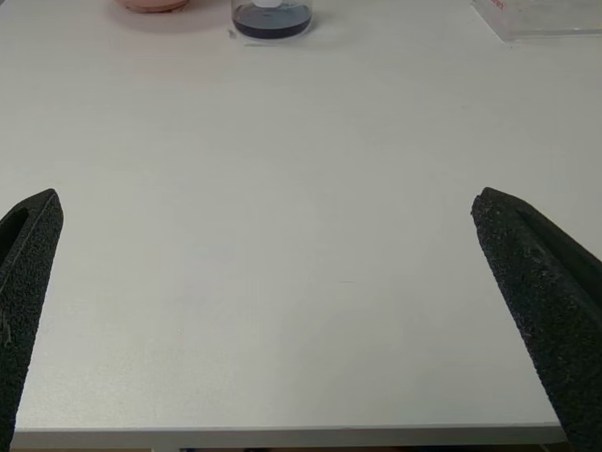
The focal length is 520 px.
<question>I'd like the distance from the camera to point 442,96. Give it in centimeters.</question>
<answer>40.1 cm.</answer>
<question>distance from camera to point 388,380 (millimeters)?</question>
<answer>238 mm.</answer>
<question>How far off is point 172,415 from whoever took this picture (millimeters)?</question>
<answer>219 mm.</answer>
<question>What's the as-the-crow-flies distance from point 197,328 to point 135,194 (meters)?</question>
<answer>0.109 m.</answer>
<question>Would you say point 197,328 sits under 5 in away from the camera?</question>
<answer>Nope.</answer>
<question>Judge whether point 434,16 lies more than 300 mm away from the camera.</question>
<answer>Yep.</answer>
